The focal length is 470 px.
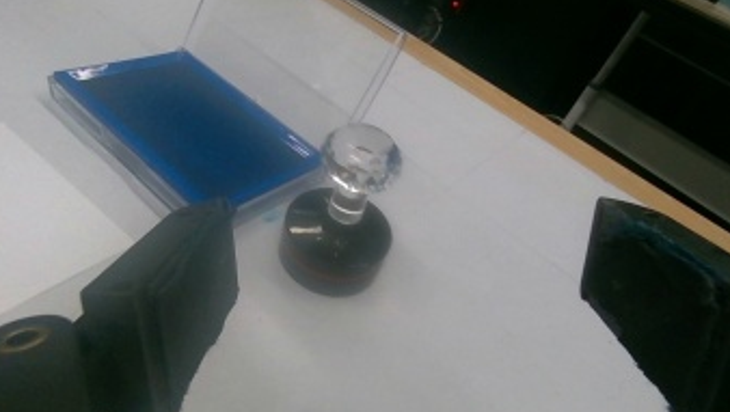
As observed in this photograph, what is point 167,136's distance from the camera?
249mm

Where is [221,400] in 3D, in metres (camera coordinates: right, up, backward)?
(-0.053, -0.072, -0.173)

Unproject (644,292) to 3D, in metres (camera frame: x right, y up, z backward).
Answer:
(0.048, -0.015, -0.079)

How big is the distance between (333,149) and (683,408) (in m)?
0.146

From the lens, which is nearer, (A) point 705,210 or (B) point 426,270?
(B) point 426,270

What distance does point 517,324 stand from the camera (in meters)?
0.245

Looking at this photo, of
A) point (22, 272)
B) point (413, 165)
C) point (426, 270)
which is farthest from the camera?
point (413, 165)

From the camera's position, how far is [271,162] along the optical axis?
0.849 feet

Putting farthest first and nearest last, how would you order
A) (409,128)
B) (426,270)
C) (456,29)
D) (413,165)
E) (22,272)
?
(456,29), (409,128), (413,165), (426,270), (22,272)

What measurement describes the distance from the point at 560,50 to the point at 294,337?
5.702 feet

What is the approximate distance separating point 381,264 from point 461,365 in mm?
60

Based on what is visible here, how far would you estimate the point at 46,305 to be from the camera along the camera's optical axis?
180mm

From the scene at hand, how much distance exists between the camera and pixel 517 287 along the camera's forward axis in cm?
26.7

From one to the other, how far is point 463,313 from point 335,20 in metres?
0.179

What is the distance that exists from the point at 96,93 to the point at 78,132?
2.3 centimetres

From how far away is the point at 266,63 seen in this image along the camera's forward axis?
296 millimetres

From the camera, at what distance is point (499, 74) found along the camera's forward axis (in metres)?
1.897

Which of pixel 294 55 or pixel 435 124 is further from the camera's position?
pixel 435 124

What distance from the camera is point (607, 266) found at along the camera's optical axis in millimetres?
89

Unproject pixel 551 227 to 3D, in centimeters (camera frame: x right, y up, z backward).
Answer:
(12.9, -1.5, -32.2)

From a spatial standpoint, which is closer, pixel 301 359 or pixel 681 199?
pixel 301 359

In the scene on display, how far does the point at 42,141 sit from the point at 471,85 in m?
0.400

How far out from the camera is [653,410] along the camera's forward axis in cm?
23.1
